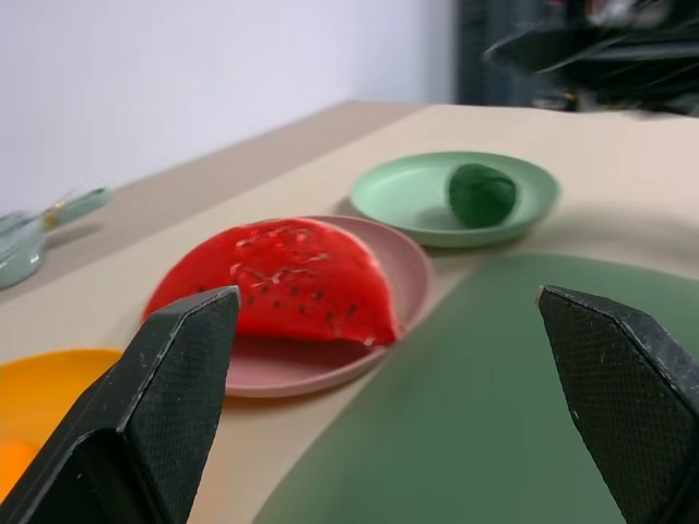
Is the camera more than 6.3 centimeters away from point column 580, row 357? yes
Quick one: point column 547, row 191 or point column 616, row 258, which is farther out from the camera? point column 547, row 191
Say how far point column 540, row 169 is from point column 616, row 258. Use cm. 15.3
Depth estimate for point column 164, row 381, please. Use cm. 6.5
Pick the nearer of point column 540, row 169 and point column 489, row 228. point column 489, row 228
So how far away from us is point column 424, row 248 in this picture (cm)? 36.7
